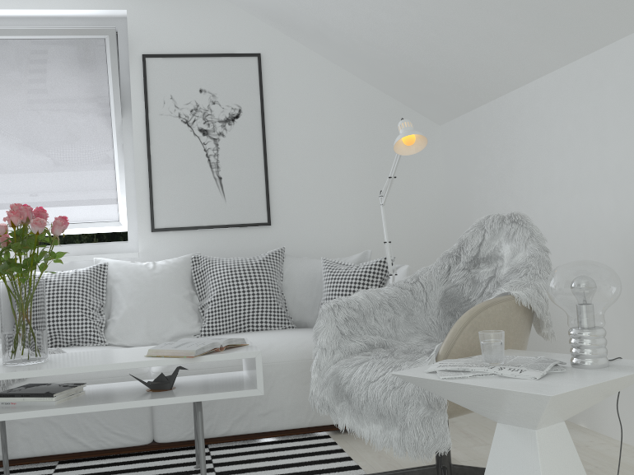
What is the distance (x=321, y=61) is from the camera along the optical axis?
458 cm

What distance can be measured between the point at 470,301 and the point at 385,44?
174 cm

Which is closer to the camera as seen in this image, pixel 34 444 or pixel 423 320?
pixel 423 320

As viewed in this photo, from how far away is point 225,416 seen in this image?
3316 mm

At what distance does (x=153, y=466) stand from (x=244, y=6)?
8.99ft

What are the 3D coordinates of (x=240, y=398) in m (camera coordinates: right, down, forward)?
(-0.35, 0.73, 3.33)

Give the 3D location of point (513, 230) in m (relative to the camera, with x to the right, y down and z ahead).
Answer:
(0.74, -0.03, 2.79)

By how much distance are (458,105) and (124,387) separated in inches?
99.6

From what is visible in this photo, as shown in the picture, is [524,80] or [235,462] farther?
[524,80]

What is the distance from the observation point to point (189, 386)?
280cm

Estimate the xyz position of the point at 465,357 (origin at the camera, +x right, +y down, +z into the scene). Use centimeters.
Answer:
(43, 34, 212)

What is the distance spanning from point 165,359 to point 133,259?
1.81 m

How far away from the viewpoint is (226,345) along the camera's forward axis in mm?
2745

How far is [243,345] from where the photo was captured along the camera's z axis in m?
2.83

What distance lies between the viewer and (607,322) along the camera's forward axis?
3121 mm

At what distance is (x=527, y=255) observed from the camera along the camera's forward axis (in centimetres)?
270

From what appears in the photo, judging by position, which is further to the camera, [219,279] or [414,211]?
[414,211]

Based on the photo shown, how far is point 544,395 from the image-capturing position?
1.62 m

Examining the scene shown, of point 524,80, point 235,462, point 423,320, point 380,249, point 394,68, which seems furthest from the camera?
point 380,249

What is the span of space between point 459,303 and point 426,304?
13 centimetres

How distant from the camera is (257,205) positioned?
14.6ft

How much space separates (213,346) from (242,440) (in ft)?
2.83

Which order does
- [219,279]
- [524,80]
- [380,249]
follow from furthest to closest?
[380,249] → [219,279] → [524,80]
